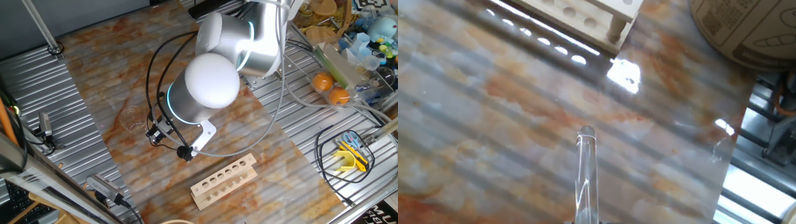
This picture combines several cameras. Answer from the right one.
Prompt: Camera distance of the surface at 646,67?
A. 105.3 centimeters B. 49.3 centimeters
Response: B.

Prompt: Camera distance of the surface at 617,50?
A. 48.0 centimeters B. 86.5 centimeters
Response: A.

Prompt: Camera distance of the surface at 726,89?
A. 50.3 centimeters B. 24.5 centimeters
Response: A.

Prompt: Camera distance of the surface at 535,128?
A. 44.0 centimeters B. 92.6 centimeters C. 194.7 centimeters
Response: A.

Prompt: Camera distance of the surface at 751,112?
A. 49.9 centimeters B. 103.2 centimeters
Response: A.

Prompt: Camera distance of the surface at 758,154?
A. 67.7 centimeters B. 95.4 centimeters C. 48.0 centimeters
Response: C.

